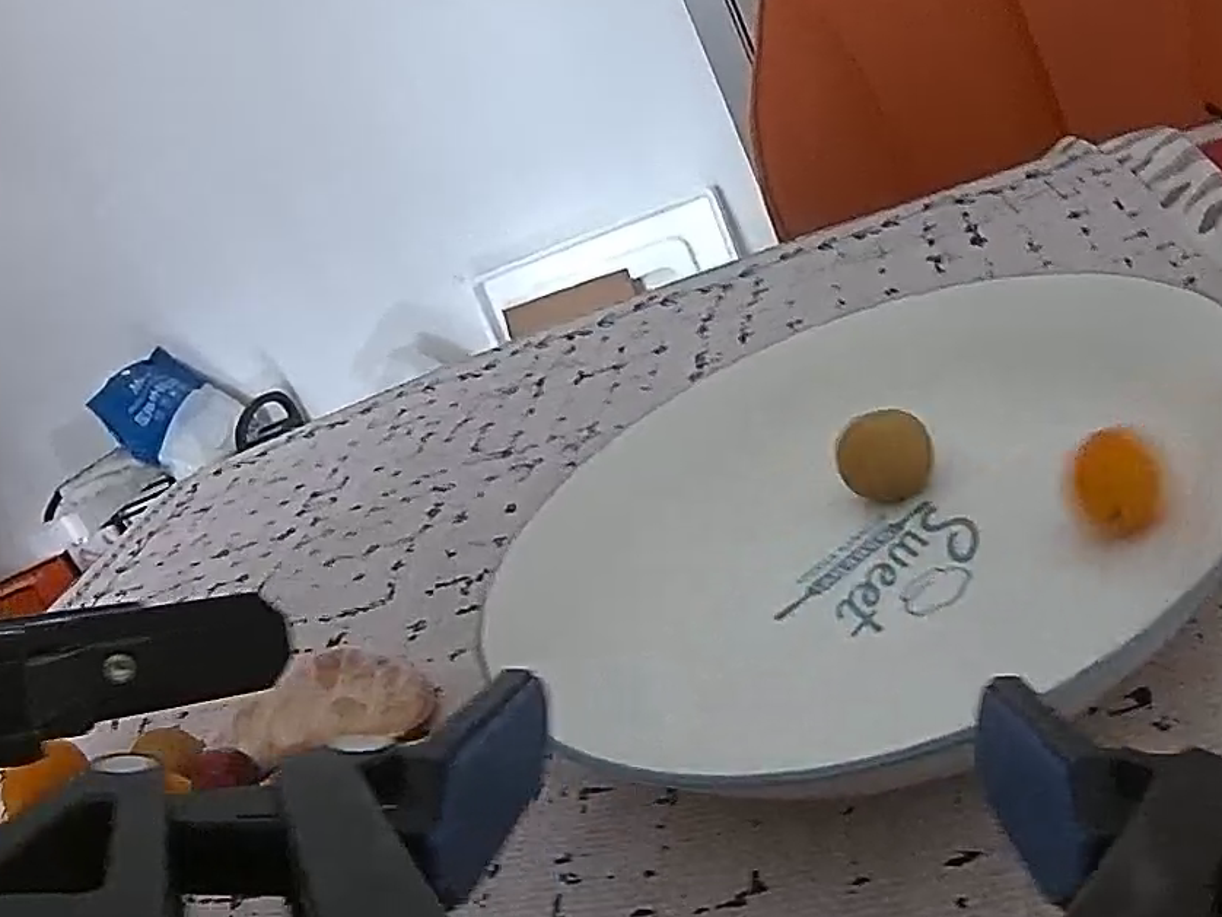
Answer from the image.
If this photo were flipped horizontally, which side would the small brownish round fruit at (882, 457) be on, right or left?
left
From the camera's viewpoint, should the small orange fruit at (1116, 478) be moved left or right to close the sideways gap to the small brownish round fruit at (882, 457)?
left
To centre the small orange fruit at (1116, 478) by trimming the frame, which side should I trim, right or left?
left
